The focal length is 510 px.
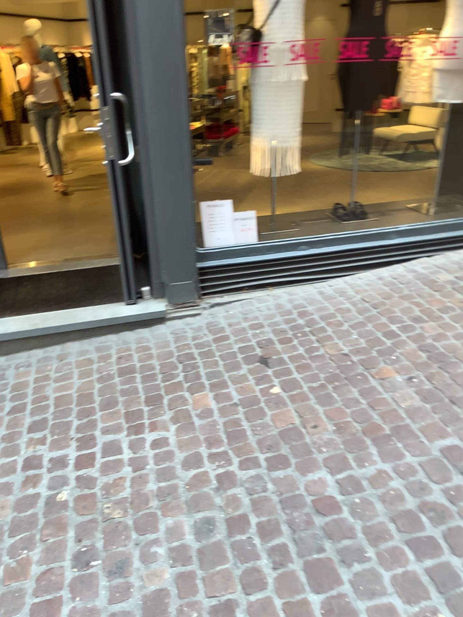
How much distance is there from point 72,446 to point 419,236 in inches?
110

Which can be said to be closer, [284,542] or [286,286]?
[284,542]

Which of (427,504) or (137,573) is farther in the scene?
(427,504)

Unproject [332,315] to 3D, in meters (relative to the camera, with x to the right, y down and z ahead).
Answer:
(0.61, 0.08, 3.07)

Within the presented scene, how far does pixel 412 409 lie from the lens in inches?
88.9

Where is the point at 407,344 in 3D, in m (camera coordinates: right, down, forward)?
(0.93, 0.23, 2.69)

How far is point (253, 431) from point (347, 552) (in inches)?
26.9

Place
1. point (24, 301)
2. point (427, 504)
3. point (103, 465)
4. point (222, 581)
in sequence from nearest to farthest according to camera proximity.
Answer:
point (222, 581) < point (427, 504) < point (103, 465) < point (24, 301)

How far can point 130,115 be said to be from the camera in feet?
9.33

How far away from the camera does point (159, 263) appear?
10.3ft

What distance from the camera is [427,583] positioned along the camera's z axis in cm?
156

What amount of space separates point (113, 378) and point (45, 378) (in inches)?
15.0

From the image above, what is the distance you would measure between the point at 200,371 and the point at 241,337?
38 centimetres

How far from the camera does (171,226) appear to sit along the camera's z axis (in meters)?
3.07

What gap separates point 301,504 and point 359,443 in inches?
15.5

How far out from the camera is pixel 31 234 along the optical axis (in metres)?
4.53

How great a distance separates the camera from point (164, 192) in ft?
9.75

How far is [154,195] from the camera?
2973mm

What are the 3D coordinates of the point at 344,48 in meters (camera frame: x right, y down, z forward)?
(0.75, -1.66, 3.33)

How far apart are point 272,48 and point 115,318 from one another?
75.5 inches

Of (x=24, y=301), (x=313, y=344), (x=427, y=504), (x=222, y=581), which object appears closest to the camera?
(x=222, y=581)

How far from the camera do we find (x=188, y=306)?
330 centimetres

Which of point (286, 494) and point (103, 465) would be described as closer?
point (286, 494)
